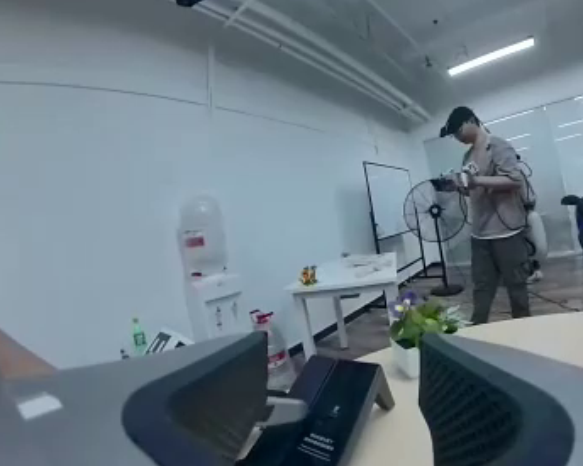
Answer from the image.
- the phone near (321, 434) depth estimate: 26.5 centimeters.
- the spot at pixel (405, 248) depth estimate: 366.8 centimeters.
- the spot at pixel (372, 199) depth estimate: 268.8 centimeters.
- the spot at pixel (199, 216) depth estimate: 158.1 centimeters.
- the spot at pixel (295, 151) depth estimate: 247.5 centimeters.
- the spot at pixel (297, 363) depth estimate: 201.6 centimeters.
